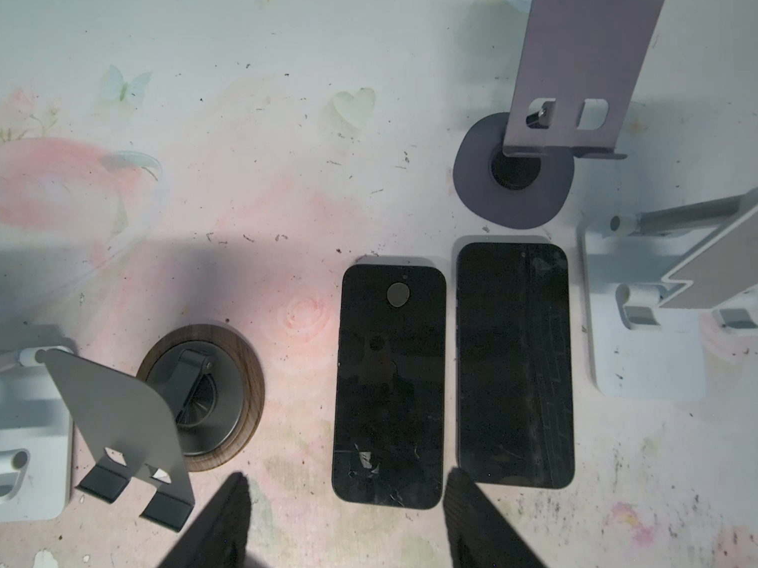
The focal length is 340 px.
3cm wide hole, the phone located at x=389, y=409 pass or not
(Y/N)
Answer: N.
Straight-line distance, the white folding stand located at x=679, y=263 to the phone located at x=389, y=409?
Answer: 16.9cm.
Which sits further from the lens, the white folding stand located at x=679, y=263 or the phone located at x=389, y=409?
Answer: The phone.
